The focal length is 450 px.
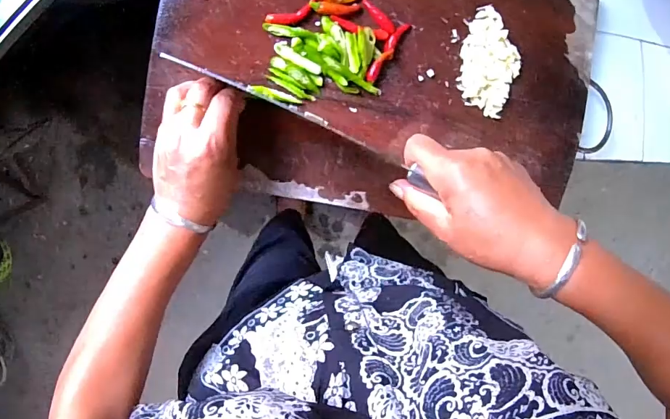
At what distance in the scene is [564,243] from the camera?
244 millimetres

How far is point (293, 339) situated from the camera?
0.30 metres

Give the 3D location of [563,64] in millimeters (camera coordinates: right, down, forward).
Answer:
(225, -152, 387)

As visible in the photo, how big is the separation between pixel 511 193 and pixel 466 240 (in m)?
0.04

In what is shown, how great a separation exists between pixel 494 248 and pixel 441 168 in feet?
0.20

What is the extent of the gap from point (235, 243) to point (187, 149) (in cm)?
99.4

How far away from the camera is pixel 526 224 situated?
0.25 metres

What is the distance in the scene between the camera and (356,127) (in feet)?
1.28

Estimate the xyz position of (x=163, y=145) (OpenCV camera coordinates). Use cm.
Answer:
(-13.2, -5.3, 32.8)

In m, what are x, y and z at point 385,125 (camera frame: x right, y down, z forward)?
(0.044, -0.075, 0.390)

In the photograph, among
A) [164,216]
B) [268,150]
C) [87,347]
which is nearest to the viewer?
[87,347]

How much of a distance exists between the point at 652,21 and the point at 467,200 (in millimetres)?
419

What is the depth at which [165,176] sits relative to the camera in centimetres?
33.4

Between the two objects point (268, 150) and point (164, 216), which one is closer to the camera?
point (164, 216)

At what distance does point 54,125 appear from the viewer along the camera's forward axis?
108.1cm

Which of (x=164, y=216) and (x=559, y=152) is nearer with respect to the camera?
(x=164, y=216)

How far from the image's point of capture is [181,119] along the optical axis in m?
0.32

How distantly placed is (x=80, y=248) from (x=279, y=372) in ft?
3.92

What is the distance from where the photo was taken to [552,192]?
0.41m

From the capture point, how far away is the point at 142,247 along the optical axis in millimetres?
327

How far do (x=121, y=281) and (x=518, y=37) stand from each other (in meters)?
0.41

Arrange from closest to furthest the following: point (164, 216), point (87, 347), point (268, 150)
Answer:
point (87, 347), point (164, 216), point (268, 150)
